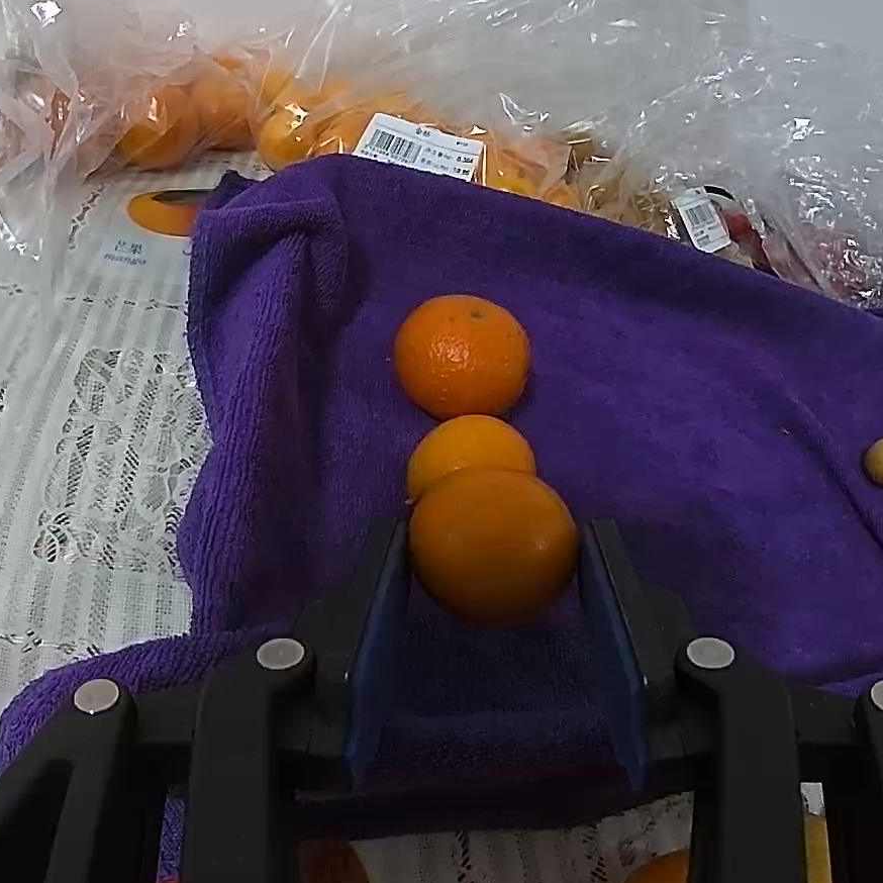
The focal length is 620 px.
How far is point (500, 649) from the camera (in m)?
0.14
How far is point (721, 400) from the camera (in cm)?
25.2
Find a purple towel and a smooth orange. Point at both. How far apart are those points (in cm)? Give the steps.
Purple towel: at (707, 403), depth ≈ 24.7 cm
Smooth orange: at (461, 354), depth ≈ 17.6 cm
Difference in the image plane ≈ 9.9 cm
Depth difference = 24.7 − 17.6 = 7.1 cm
Total distance = √(difference in the image plane² + depth difference²) = √(9.9² + 7.1²) = 12.2 cm
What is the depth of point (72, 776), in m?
0.05
